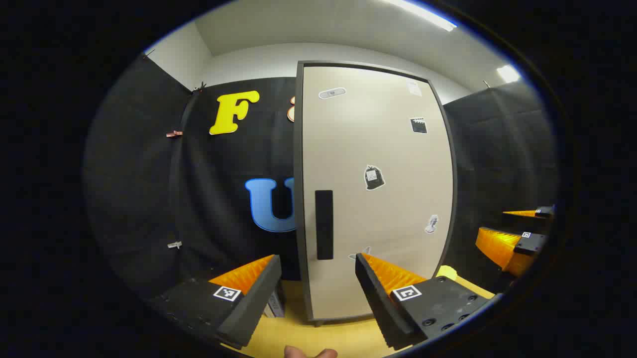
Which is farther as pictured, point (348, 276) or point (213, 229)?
point (213, 229)

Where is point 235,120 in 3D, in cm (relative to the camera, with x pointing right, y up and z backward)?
(-45.4, 38.3, -73.8)

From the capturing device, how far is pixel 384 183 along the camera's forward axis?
0.30m

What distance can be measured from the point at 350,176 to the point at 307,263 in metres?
0.22

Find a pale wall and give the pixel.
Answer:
[259, 62]

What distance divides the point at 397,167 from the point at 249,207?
0.69m

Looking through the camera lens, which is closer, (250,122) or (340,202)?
(340,202)

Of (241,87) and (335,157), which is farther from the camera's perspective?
(241,87)

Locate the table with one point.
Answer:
(318, 338)

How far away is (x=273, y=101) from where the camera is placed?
77.1 cm

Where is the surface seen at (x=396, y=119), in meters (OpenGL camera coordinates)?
(0.177, 0.156, -0.301)

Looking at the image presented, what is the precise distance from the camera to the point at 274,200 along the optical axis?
74.4 cm

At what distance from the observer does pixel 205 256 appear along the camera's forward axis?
68.3 cm

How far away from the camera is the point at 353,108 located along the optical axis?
0.30 meters

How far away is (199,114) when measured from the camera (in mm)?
689

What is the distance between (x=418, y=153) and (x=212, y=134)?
933 millimetres

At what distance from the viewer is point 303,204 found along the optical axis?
29.5 cm

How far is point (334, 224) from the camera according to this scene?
29.3cm

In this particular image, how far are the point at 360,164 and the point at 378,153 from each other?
0.05 metres
